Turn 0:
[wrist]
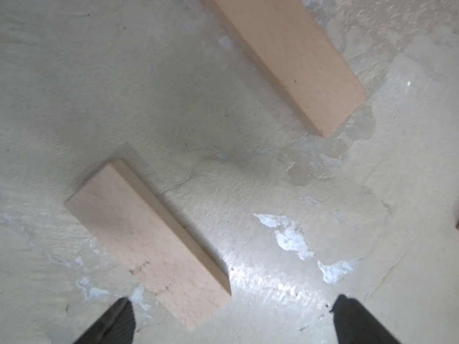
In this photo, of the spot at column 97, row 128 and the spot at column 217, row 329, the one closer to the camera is the spot at column 97, row 128.
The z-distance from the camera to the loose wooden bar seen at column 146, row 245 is 13 cm.
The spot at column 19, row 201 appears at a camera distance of 13 cm.
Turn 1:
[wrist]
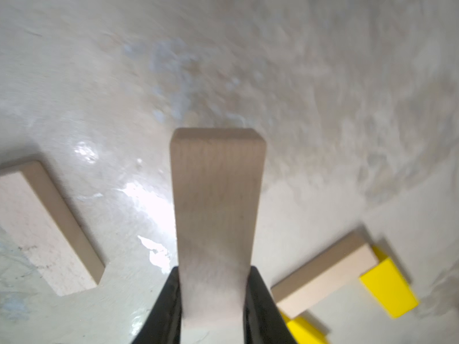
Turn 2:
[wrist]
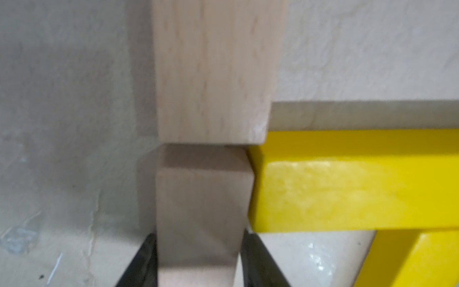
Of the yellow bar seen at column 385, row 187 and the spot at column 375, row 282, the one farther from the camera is the spot at column 375, row 282.
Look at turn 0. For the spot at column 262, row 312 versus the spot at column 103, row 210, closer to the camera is the spot at column 103, row 210.
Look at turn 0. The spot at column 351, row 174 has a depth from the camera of 14 cm.
